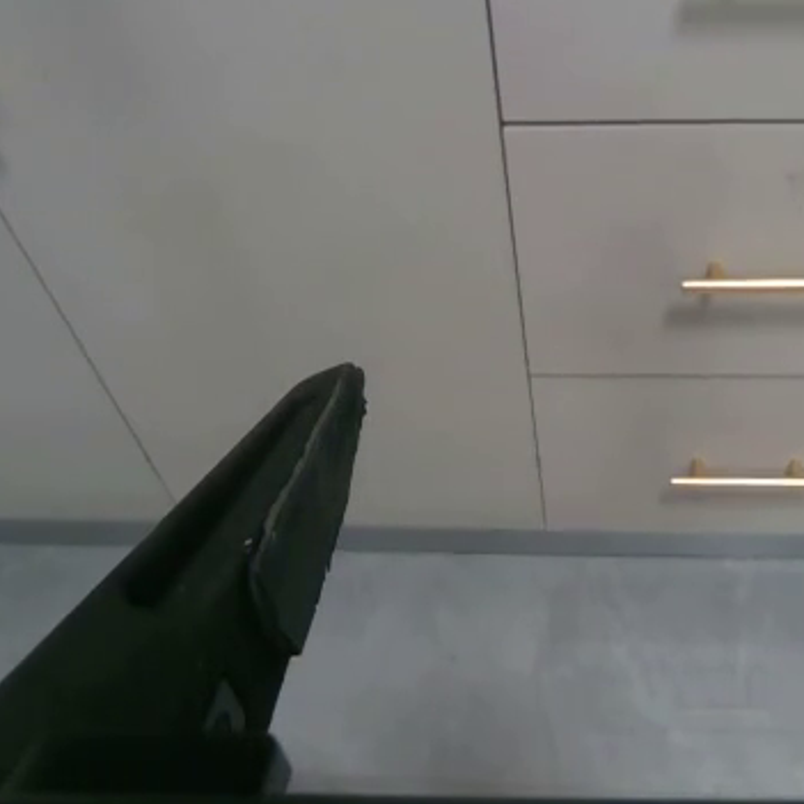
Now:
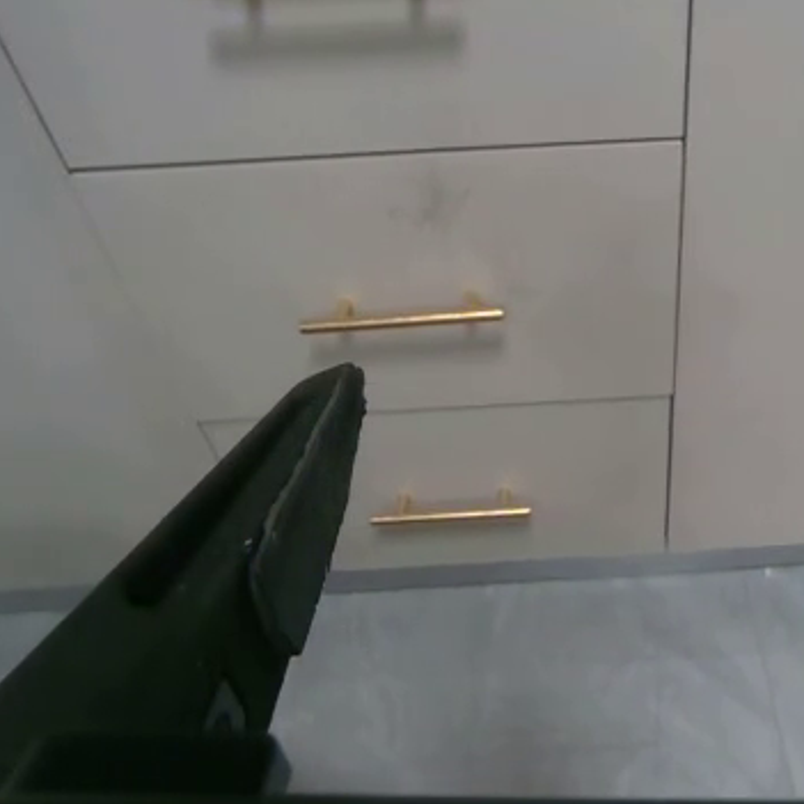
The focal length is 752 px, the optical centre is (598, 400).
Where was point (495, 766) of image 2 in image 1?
[775, 727]
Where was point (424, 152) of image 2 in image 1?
out of view
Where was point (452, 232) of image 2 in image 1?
out of view
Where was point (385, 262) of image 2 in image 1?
[770, 227]
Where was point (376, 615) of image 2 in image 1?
[629, 578]
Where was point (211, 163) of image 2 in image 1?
[644, 123]
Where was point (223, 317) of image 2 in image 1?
[595, 273]
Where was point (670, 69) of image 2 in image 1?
out of view
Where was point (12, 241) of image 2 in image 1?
[429, 189]
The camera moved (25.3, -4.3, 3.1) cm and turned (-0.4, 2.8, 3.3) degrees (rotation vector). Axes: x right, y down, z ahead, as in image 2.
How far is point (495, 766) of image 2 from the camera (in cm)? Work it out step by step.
Same point in image 1: (775, 727)
Lens distortion: small
Without the rotation = (775, 727) rotated by (0.4, -2.8, -3.3) degrees = (754, 708)
Parallax in x = 754 - 495 = 259 px
Pixels from centre = 754 - 598 = 156 px
Depth = (focal length * move right - pixels from centre * move ahead) / parallax = (752 * 25.3 - 156 * 3.1) / 259 = (19025.6 - 483.6) / 259 = 18542 / 259 = 71.6 cm
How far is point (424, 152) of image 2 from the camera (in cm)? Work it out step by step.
Same point in image 1: out of view, so can't triangulate
Depth by eye ~ 49.9 cm
